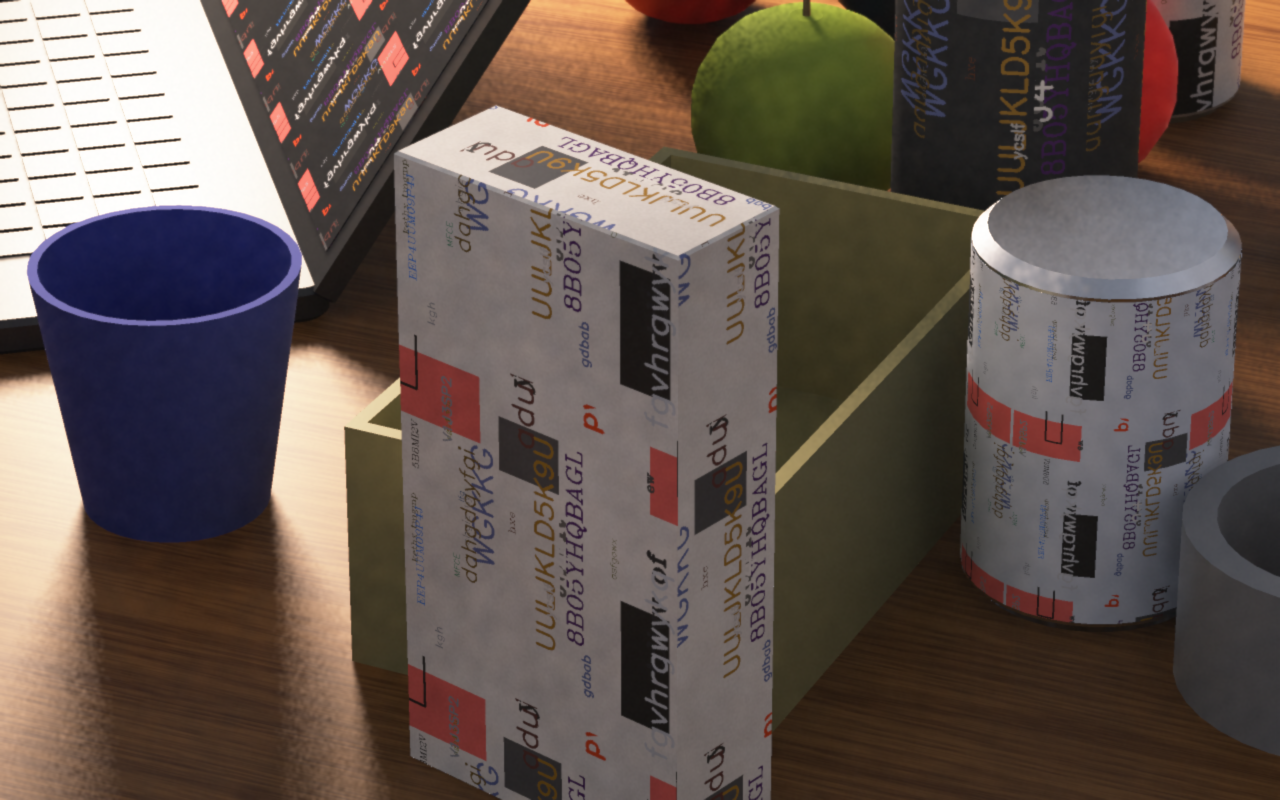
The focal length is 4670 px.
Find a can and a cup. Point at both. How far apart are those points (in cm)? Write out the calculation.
Can: pixel (1093, 395), depth ≈ 126.7 cm
Cup: pixel (169, 385), depth ≈ 131.8 cm
Offset across the image ≈ 25.6 cm
Depth offset = 131.8 − 126.7 = 5.1 cm
Straight-line distance = √(offset across the image² + depth offset²) = √(25.6² + 5.1²) = 26.1 cm
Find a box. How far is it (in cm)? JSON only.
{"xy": [585, 467], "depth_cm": 115.9}
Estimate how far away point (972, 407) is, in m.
1.30
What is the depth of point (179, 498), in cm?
134.2
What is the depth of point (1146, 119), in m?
1.53
